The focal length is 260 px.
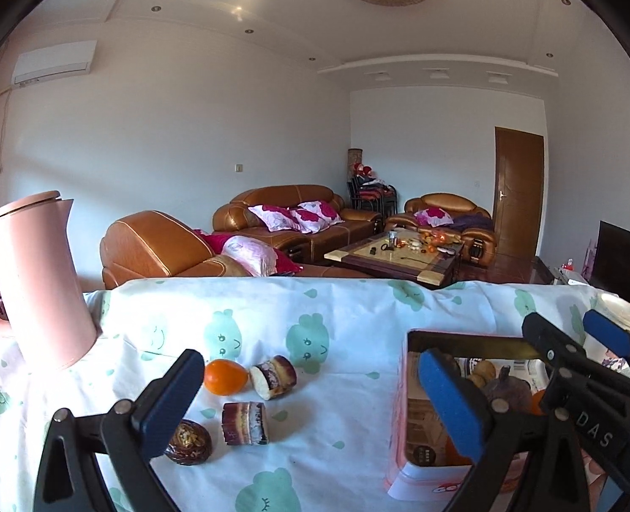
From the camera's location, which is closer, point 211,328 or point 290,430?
point 290,430

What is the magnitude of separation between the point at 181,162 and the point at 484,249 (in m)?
3.524

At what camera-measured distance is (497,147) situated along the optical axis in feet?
10.240

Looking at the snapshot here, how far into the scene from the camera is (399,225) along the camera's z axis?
3413 millimetres

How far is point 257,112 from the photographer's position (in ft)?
8.971

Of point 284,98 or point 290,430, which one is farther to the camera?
point 284,98

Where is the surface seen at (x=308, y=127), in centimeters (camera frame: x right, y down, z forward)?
(-8.7, -192.6, 352.7)

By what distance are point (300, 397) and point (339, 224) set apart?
9.719 feet

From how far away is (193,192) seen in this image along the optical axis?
229.3cm

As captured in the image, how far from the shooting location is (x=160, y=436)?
0.056 metres

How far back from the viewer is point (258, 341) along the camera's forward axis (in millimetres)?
255

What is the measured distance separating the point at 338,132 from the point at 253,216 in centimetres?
264.9

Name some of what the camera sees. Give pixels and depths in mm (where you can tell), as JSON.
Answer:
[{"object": "pink tin tray", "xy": [396, 415]}, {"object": "white cloth", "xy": [275, 318], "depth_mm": 260}, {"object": "pink kettle", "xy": [35, 279]}, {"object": "dark brown pastry", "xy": [189, 442], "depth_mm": 129}]

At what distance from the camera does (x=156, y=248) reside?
97.4 cm

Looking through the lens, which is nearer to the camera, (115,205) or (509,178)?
(115,205)

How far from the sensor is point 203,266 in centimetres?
102.3

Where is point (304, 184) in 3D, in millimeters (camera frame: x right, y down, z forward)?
(-154, -1023, 3619)

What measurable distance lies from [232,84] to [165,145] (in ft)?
3.583
